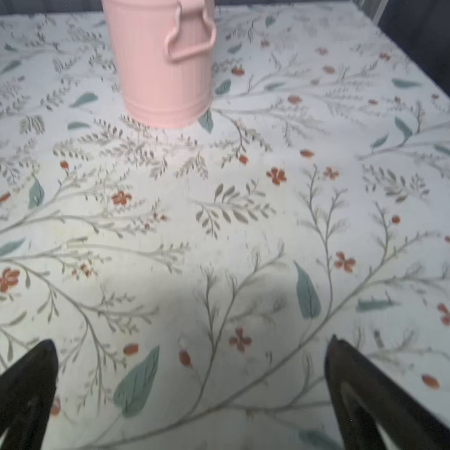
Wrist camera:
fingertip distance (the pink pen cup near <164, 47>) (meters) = 0.186
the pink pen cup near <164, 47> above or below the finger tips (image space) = above
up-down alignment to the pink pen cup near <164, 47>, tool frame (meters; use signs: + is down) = -0.093
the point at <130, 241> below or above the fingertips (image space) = above
